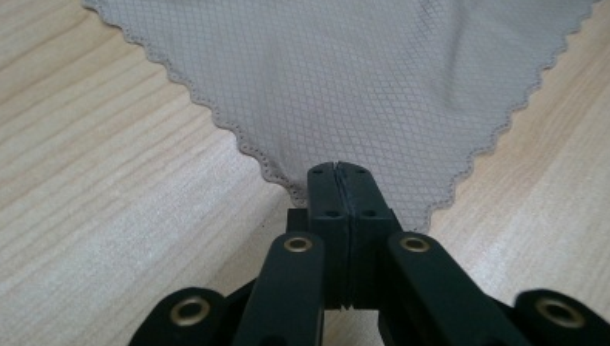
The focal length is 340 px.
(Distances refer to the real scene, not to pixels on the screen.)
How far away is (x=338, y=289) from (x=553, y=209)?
93 mm

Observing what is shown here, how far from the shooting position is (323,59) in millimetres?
138

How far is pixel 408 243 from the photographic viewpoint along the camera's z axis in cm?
7.1

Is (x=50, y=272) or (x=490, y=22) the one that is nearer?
(x=50, y=272)

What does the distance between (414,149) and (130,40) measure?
0.397 ft

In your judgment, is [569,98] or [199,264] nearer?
[199,264]

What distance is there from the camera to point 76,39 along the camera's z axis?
134mm

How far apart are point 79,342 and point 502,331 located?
106mm

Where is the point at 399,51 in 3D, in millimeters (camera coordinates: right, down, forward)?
(40, -51, 142)

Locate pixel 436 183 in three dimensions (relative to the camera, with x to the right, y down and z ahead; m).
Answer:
(0.047, 0.004, 0.120)

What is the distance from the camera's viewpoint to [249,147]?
0.121m

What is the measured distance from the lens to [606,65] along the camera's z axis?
147 mm

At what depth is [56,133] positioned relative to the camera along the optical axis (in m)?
0.118

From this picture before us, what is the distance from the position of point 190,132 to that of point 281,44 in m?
0.054

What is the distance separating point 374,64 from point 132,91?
0.096 metres

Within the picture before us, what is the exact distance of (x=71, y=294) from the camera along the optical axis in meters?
0.098

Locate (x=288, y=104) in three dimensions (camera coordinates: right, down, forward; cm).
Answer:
(-0.6, -2.6, 12.9)

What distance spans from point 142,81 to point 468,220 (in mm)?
130

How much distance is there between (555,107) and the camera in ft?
0.447

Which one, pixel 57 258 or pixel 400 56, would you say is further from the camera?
pixel 400 56

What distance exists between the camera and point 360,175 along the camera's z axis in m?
0.092
